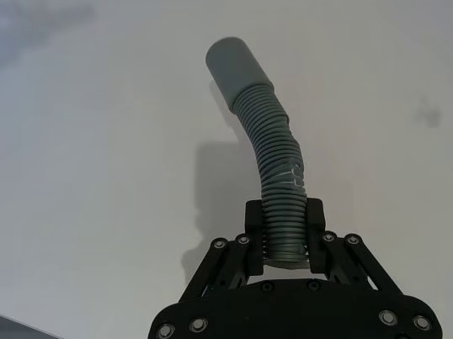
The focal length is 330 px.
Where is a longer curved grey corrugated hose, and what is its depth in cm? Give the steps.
Location: (276, 161)
Opposite edges: (233, 37), (301, 268)
Span in pixels = √((301 - 233)² + (268 - 37)²) = 241 px
Real span ≈ 13.2 cm
Distance from the camera = focal length × real span / span in pixels = 330 × 13.2 / 241 = 18.1 cm
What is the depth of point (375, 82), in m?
0.233
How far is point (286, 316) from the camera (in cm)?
10.5
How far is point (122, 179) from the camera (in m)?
0.220
